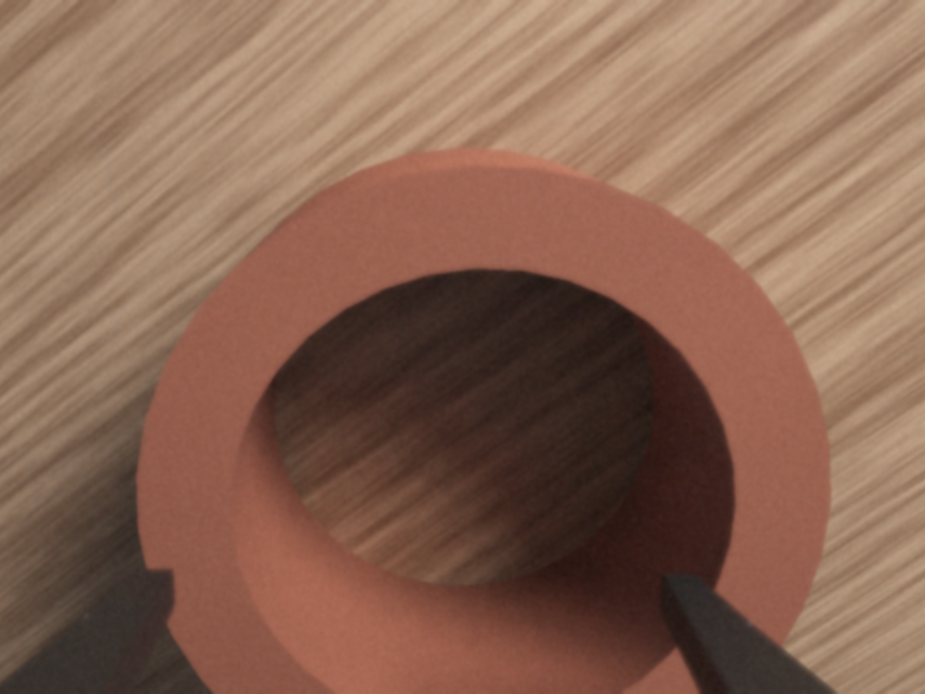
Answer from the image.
What's the forward offset of the roll of tape at x=560, y=619 from the fingertips along the tool axis? -> 4.2 centimeters
How far is the roll of tape at x=560, y=619 displaced sideways from the gripper fingers? -> 2.7 centimeters to the right
L/R offset to the spot at pixel x=188, y=153 from the tips? -> 4.3 centimeters to the left
How far is the spot at pixel x=106, y=237 from the fingertips, broken down into sideways, up-down and forward-back? -> 6.0 centimeters to the left, 4.2 centimeters up and 6.0 centimeters forward
Determine the axial distance between the fingertips and the spot at pixel x=188, y=153. -> 5.9 centimeters
